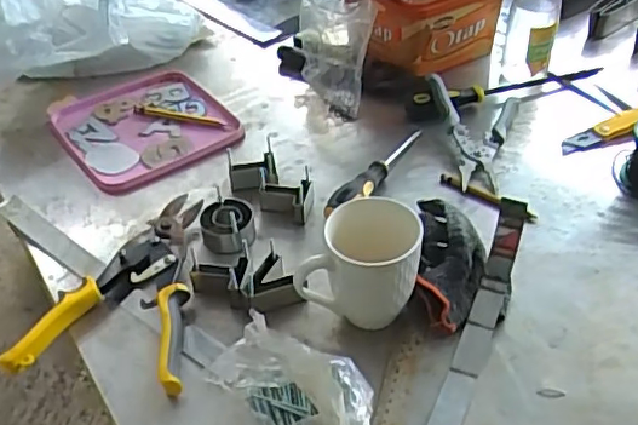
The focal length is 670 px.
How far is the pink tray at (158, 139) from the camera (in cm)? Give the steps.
Edge pixels: (70, 157), (212, 95)
True span ~ 19.6 cm
Span in the image = sqrt((212 - 70)**2 + (157 - 95)**2) = 155 px
Depth = focal length * true span / span in the image = 670 * 19.6 / 155 = 84.7 cm
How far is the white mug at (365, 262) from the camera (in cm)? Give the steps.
Edge pixels: (397, 200), (337, 314)
True span ~ 11.7 cm
Span in the image = sqrt((397 - 337)**2 + (314 - 200)**2) = 129 px
Depth = focal length * true span / span in the image = 670 * 11.7 / 129 = 60.8 cm
